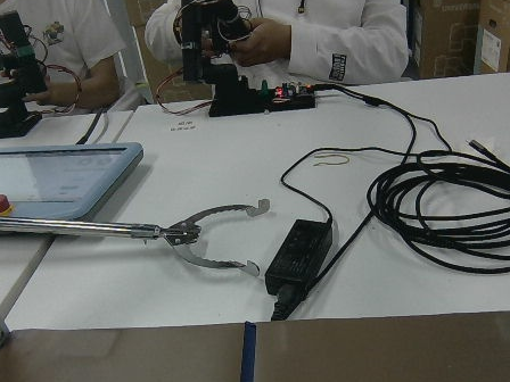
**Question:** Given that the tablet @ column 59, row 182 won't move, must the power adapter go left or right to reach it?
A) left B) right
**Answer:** A)

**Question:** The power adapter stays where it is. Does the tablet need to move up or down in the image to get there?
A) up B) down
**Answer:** B)

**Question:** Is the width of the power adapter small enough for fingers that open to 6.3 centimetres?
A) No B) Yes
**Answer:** B)

